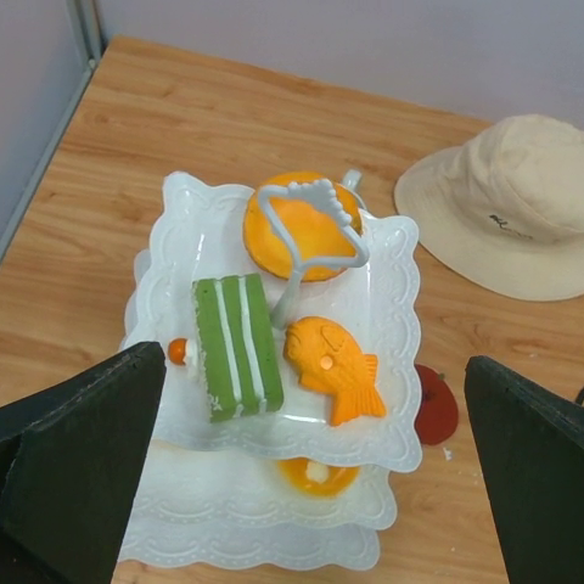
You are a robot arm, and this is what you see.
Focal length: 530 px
**Which half of the photo should I crop off to keep the hat, left or right?**
left

**If this photo were mirrored left to right, would the hat end up on the right half?**
no

**If this were one lens of a stereo pair, which would show the larger disparity between left and right images: the round pastry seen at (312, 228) or the hat?**
the round pastry

